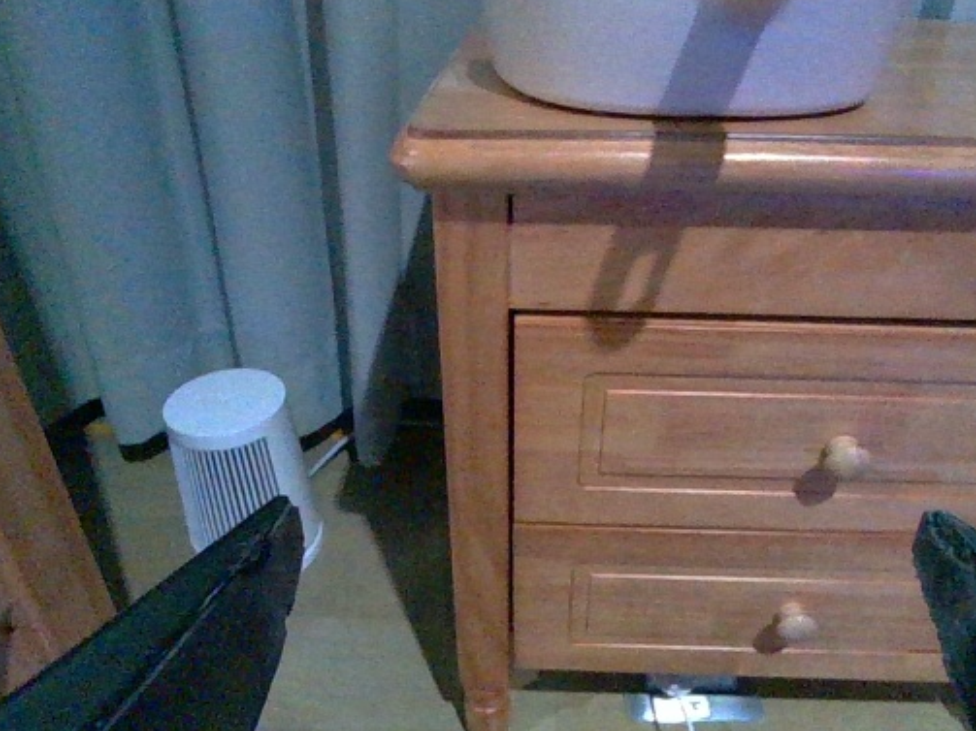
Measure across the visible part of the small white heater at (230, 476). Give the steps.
Actual size ≈ 11.5 cm
Opposite edges: (178, 490), (301, 459)
Apparent size = √((301 − 178)² + (490 − 459)²) = 127 px
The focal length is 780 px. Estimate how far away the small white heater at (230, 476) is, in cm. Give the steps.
Distance = focal length × actual size / apparent size = 780 × 11.5 / 127 = 70.6 cm
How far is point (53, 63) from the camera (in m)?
0.632
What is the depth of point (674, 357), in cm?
40.1
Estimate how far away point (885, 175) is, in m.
0.330
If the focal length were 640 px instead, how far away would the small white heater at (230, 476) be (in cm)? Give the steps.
Distance = focal length × actual size / apparent size = 640 × 11.5 / 127 = 58.0 cm
